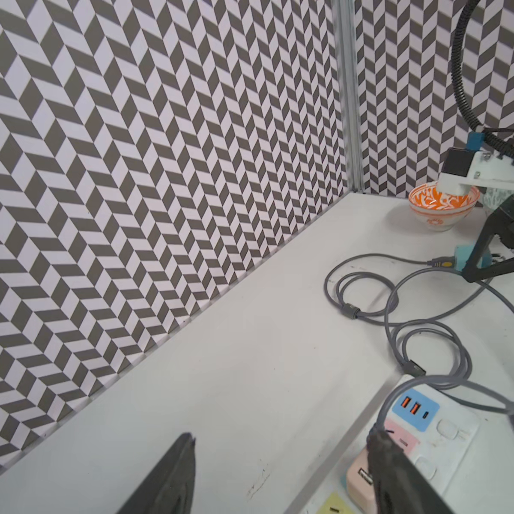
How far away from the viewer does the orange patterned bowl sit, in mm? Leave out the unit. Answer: 501
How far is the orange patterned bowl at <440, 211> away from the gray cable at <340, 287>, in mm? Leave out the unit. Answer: 211
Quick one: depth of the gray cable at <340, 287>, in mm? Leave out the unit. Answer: 503
